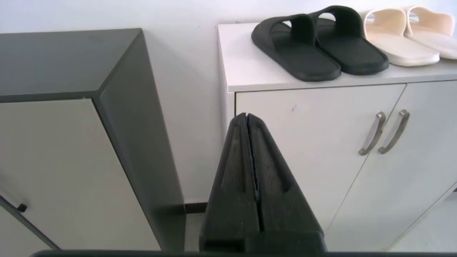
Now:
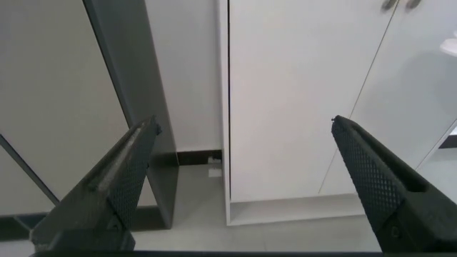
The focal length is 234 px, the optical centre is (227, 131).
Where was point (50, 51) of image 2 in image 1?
[77, 190]
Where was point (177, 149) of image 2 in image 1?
[185, 201]
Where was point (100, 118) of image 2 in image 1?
[119, 224]
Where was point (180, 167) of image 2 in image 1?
[187, 215]
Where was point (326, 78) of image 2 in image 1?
[318, 192]
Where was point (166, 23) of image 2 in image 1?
[173, 113]
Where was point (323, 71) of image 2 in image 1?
[315, 188]
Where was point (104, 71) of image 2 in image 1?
[123, 198]
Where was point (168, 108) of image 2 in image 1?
[176, 173]
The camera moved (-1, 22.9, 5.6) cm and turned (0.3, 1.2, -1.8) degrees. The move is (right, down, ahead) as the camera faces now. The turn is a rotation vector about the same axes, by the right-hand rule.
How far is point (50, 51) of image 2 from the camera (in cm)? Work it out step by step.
Same point in image 1: (77, 190)
Lens distortion: small
With the camera's turn undone = (77, 190) rotated by (-0.3, -1.2, 1.8) degrees = (68, 187)
Disparity in y = 187 - 51 = 136 px
Pixels from centre = 187 - 131 = 56 px
Depth = (focal length * move down - pixels from centre * move ahead) / disparity = (234 * 22.9 - 56 * 5.6) / 136 = (5358.6 - 313.6) / 136 = 5045 / 136 = 37.1 cm
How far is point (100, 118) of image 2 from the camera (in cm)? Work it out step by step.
Same point in image 1: (119, 224)
Lens distortion: small
With the camera's turn undone = (119, 224) rotated by (-0.3, -1.2, 1.8) degrees = (110, 223)
Disparity in y = 223 - 118 = 105 px
Pixels from centre = 223 - 131 = 92 px
Depth = (focal length * move down - pixels from centre * move ahead) / disparity = (234 * 22.9 - 92 * 5.6) / 105 = (5358.6 - 515.2) / 105 = 4843.4 / 105 = 46.1 cm
